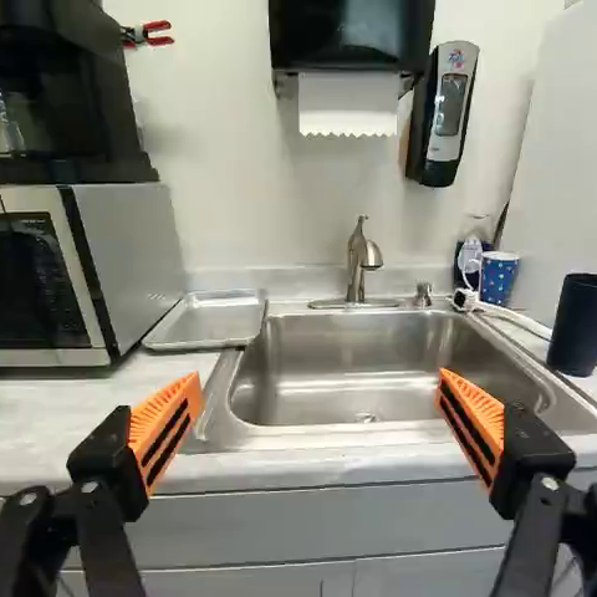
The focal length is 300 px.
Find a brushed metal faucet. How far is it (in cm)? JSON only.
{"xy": [363, 261], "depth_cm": 58.3}
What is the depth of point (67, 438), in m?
0.394
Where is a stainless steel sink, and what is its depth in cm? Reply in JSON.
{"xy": [342, 366], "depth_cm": 83.4}
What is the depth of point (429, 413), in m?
0.735
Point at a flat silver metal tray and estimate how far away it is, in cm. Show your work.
Location: (207, 321)
Opposite edges: (160, 323), (264, 318)
Apparent span = √((264 − 160)² + (323 − 318)²) = 104 px
Real span ≈ 24.3 cm
Depth = focal length × real span / apparent span = 300 × 24.3 / 104 = 70.1 cm
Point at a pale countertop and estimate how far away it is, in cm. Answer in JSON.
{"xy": [25, 429], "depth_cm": 40.6}
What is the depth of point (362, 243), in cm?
62.6
